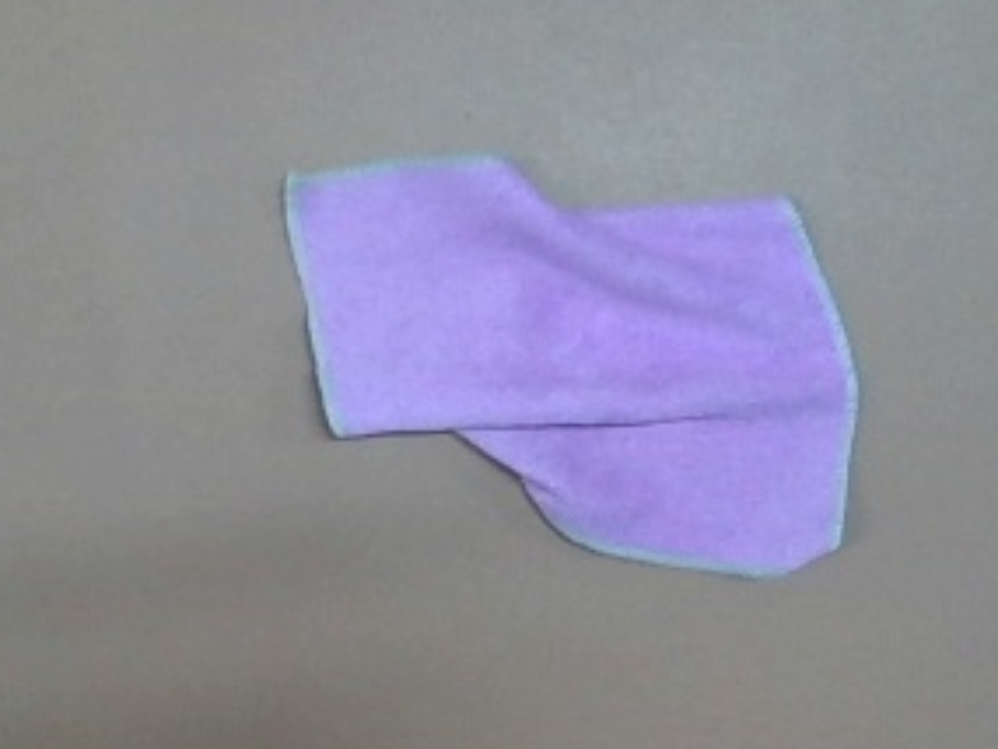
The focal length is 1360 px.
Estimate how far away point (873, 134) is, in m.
0.60
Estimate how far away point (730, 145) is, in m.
0.60
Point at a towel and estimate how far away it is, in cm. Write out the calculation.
Pixel: (646, 358)
Edges: (310, 321), (854, 401)
Apparent size = √((854 - 310)² + (401 - 321)²) = 550 px
Actual size ≈ 24.8 cm
Distance = focal length × actual size / apparent size = 1360 × 24.8 / 550 = 61.3 cm
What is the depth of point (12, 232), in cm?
60.9
